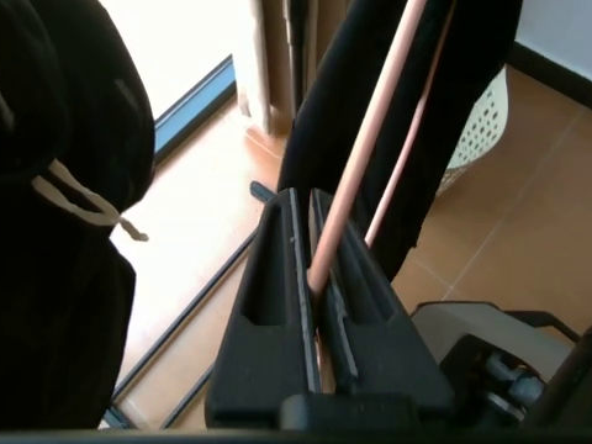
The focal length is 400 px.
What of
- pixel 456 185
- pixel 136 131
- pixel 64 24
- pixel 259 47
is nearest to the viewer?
pixel 64 24

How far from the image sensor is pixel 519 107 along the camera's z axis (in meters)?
1.416

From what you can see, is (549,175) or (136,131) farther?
(549,175)

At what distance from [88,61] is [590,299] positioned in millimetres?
1383

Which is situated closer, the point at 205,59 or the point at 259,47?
the point at 259,47

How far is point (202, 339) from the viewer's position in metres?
1.167

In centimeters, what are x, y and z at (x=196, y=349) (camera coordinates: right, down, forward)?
(-29.1, 36.9, 115.8)

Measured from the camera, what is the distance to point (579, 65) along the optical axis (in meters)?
1.353

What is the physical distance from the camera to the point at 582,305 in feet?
3.942

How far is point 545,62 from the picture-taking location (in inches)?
55.37

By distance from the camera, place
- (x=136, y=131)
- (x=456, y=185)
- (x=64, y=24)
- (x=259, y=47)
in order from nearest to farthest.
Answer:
(x=64, y=24) → (x=136, y=131) → (x=259, y=47) → (x=456, y=185)

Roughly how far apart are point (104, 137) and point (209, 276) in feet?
2.658

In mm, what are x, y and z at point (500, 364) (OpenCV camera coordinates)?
(461, 324, 942)

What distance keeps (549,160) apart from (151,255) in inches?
51.80

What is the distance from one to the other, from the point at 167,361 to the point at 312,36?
1.016 meters

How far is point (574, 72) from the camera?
1367 millimetres

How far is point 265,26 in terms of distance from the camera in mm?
1006

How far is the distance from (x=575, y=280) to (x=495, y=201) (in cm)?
31.5

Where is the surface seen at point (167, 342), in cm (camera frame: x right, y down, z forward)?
(-38.0, 35.2, 116.4)

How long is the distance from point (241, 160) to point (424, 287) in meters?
0.709

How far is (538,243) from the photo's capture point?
126.1 centimetres

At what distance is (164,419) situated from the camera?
108.9 centimetres

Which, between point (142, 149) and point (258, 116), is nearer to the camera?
point (142, 149)
